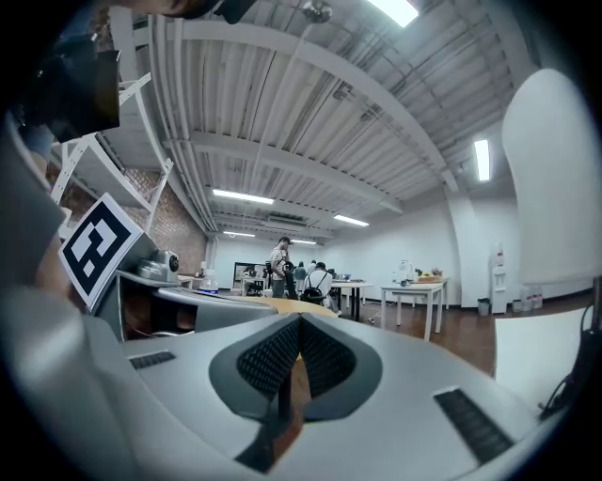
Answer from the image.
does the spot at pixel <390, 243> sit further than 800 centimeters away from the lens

no

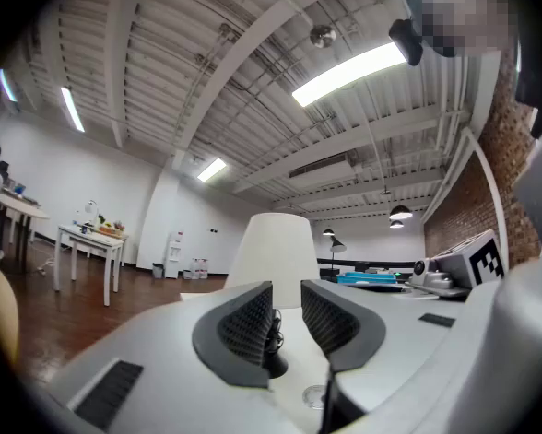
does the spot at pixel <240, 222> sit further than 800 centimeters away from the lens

no

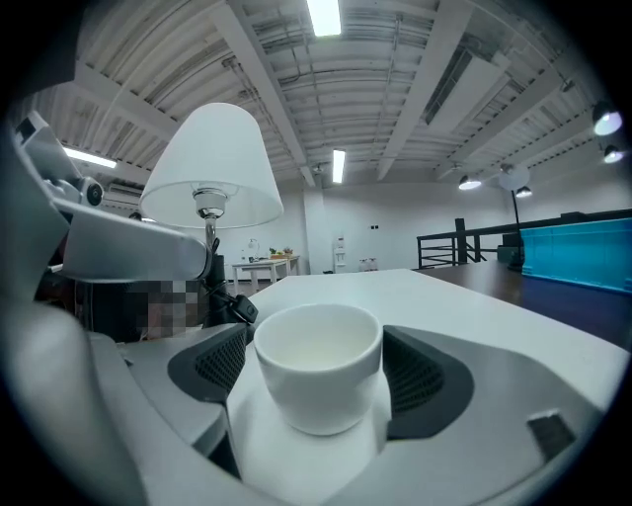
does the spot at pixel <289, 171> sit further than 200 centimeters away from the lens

yes

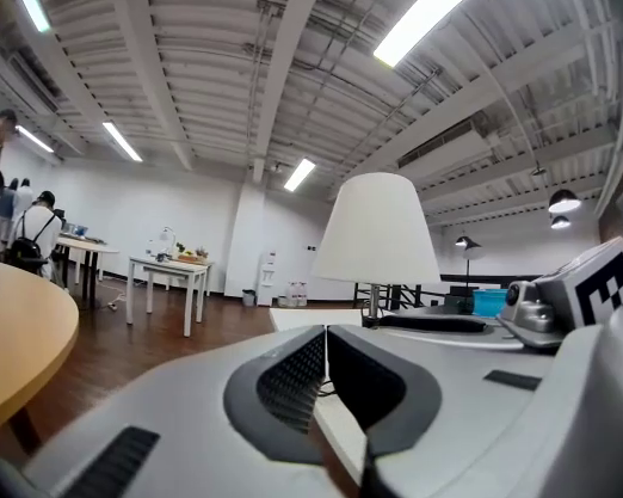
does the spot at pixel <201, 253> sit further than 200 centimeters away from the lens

yes

